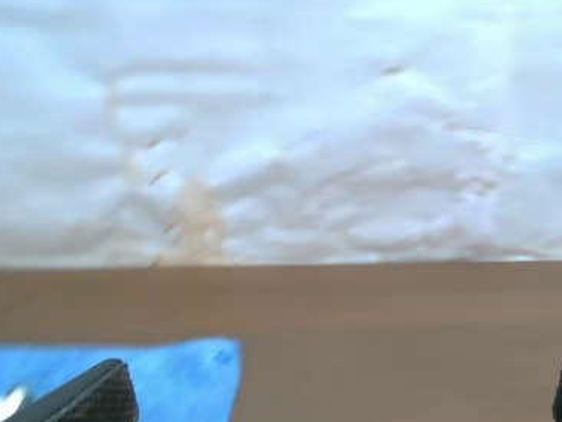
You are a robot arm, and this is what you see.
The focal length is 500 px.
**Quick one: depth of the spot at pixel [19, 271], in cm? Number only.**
66.0

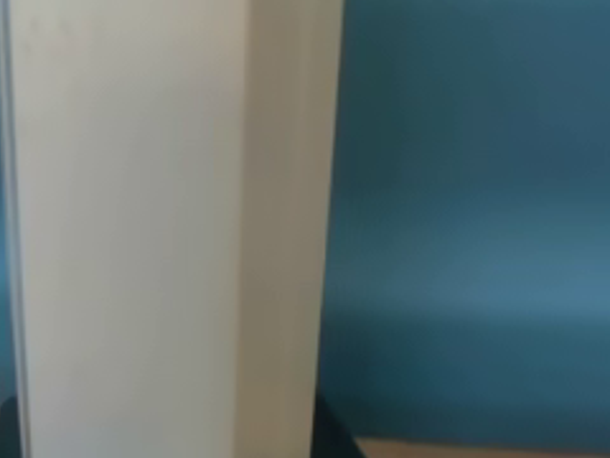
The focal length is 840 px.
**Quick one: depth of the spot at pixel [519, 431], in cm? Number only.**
10.0

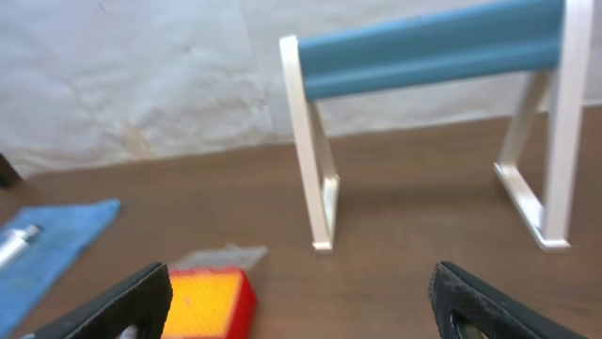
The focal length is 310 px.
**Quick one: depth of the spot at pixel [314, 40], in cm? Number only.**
34.9

